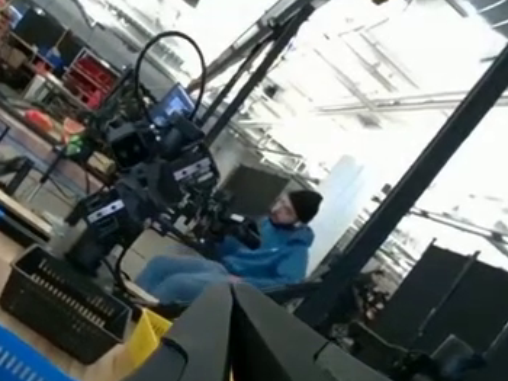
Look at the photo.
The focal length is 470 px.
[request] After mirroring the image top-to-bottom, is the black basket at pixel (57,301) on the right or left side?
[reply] left
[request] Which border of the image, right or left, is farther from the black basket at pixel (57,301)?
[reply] right
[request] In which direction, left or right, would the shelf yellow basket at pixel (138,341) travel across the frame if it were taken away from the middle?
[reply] left
